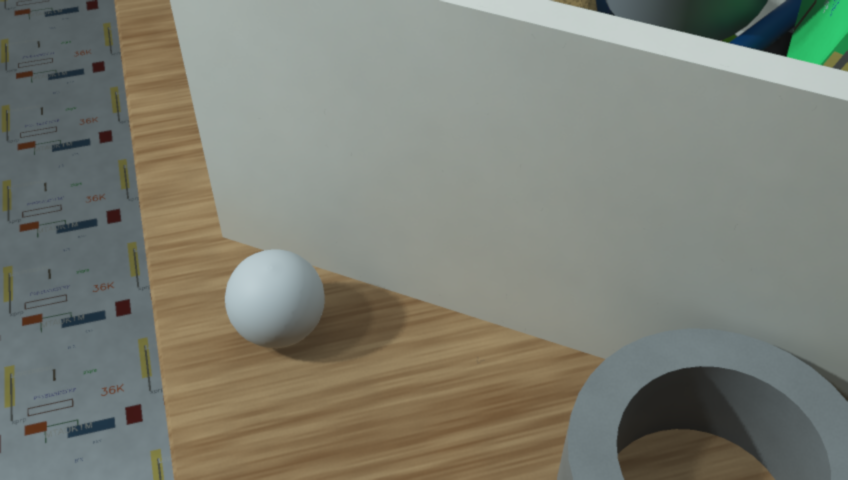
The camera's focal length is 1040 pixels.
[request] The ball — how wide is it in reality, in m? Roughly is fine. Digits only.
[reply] 0.04
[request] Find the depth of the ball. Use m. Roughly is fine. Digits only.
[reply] 0.43
